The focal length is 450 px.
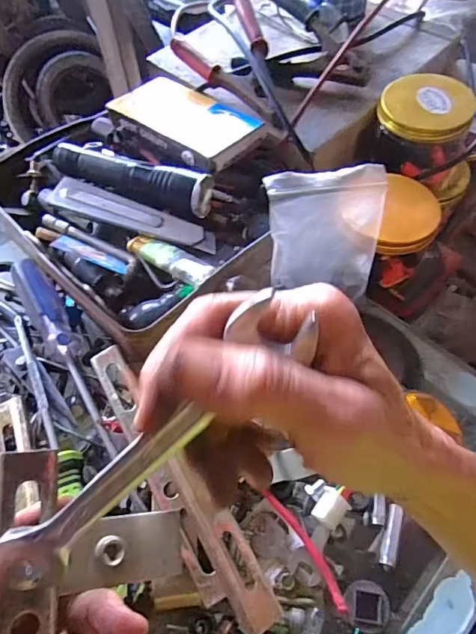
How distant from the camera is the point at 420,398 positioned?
1.066ft

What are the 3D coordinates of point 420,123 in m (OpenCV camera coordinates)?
(0.164, -0.174, 0.405)

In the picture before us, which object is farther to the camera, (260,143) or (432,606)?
(260,143)

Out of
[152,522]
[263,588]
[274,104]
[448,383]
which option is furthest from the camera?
[274,104]

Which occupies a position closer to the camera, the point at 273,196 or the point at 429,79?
the point at 273,196

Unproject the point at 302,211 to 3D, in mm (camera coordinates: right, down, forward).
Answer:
(48, -79, 336)

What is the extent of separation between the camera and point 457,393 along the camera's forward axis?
0.35 m

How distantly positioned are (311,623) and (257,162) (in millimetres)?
384

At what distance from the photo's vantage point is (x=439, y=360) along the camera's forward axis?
365 millimetres

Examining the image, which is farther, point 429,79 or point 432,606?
point 429,79

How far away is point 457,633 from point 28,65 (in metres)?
2.24

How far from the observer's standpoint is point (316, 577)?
0.918 feet

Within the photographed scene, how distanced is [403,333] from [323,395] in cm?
26.3

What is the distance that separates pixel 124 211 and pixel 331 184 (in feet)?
0.57

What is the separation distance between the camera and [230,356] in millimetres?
135

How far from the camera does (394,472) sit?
0.15 meters

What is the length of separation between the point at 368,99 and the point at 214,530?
0.40 metres

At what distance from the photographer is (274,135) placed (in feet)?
1.36

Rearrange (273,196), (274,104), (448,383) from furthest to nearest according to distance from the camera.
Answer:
1. (274,104)
2. (448,383)
3. (273,196)

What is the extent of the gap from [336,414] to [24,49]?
2.21m

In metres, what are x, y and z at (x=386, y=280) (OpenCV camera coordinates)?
(0.133, -0.032, 0.401)

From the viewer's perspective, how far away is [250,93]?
0.41 metres

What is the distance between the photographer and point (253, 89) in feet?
1.35
